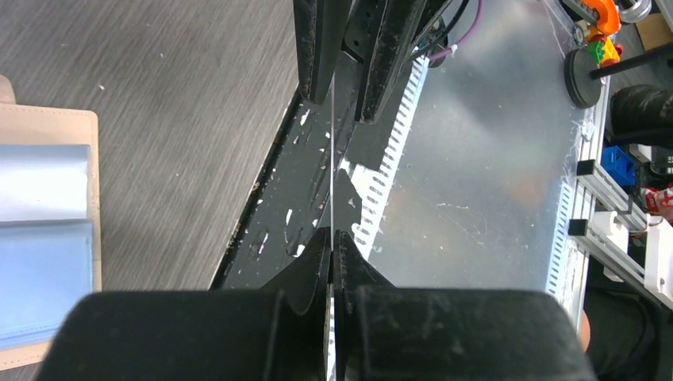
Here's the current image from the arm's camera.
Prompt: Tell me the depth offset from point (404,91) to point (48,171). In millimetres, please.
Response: About -186 millimetres

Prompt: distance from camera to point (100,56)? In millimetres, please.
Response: About 241 millimetres

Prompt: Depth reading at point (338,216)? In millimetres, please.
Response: About 332 millimetres

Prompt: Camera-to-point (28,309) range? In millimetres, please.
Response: About 202 millimetres

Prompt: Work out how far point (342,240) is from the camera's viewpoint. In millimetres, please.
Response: About 123 millimetres

